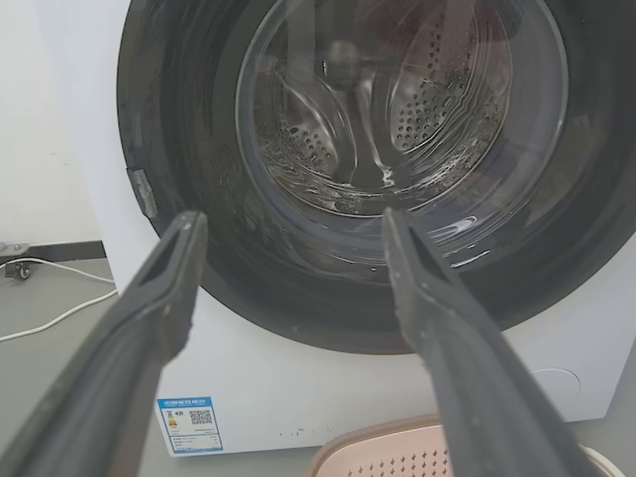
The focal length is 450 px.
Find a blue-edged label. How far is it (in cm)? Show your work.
Position in the image: (186, 413)
Edges: (165, 430), (215, 419)
Apparent size = √((215 - 165)² + (430 - 419)²) = 51 px
Real size ≈ 7.0 cm
Depth = focal length · real size / apparent size = 450 · 7.0 / 51 = 61.8 cm
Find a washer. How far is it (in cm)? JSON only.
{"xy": [411, 43], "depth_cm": 42.6}
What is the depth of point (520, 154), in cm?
46.7
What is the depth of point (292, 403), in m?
0.578
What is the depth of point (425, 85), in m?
0.450
